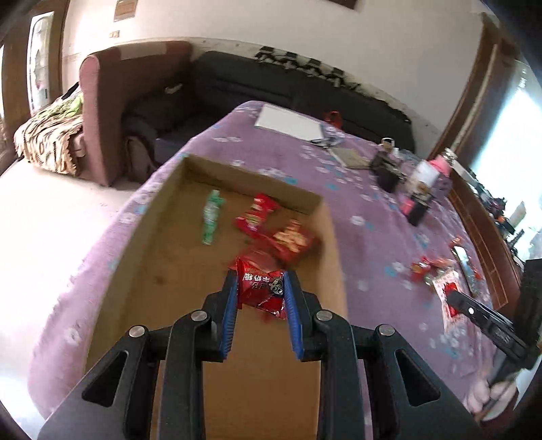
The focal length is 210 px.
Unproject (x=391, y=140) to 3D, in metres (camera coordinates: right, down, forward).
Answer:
(0.990, -0.622, 1.286)

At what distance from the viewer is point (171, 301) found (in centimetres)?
17.0

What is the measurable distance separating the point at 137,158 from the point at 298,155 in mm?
1146

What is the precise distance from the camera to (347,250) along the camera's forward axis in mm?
282

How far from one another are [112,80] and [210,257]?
117.3 cm

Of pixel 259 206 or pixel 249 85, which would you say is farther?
pixel 249 85

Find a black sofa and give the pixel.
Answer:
(271, 81)

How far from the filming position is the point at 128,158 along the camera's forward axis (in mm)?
1136

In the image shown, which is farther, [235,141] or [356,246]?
[235,141]

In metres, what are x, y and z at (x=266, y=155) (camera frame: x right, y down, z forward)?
(0.010, -0.128, 0.388)

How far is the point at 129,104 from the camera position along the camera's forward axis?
0.925 metres

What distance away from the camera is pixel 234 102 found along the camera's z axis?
130.4 cm

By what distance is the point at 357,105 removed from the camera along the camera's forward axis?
123.3cm

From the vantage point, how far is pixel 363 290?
24.3 centimetres

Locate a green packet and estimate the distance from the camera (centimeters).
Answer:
(212,217), 22.4 centimeters

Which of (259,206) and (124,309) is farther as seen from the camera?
(259,206)

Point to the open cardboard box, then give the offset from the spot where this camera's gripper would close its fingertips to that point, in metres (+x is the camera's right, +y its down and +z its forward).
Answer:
(152, 244), offset (-0.112, -0.012, 0.064)

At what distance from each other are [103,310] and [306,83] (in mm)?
1574

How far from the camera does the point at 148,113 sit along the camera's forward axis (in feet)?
3.138

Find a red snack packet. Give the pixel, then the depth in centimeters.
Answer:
(261, 288), 10.9 centimeters

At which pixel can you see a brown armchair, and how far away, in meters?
(112, 102), 0.788 meters

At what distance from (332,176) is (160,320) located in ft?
1.299
